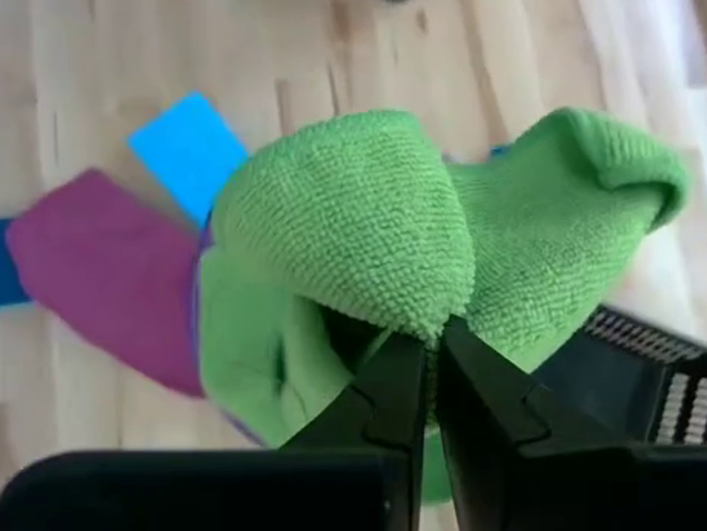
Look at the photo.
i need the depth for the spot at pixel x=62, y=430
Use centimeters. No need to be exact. About 36 cm.
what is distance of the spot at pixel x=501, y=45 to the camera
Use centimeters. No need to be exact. I'd say 42 cm.
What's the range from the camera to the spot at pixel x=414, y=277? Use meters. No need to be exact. Close to 0.10 m.
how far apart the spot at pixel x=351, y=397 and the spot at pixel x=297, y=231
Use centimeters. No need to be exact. 5 cm or so.
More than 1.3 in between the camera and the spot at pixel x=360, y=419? yes
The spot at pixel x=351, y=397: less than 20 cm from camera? yes
